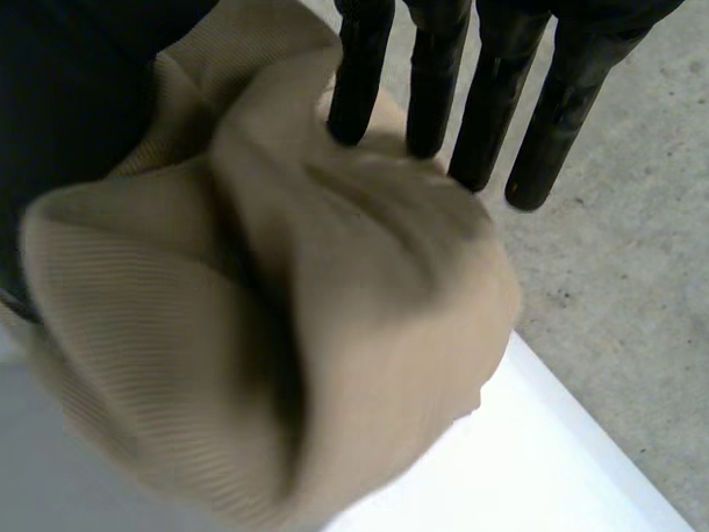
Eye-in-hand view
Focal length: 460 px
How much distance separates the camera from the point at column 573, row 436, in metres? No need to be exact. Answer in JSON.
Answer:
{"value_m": 0.41}
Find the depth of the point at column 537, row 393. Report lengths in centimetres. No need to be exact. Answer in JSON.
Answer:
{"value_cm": 43}
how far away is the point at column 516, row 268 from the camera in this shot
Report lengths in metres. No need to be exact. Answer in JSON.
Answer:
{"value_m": 0.59}
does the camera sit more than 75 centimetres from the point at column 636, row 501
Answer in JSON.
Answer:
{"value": false}
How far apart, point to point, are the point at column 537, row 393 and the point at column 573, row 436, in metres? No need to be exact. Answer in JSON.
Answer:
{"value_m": 0.05}
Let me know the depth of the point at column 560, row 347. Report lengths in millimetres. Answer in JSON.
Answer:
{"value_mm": 567}
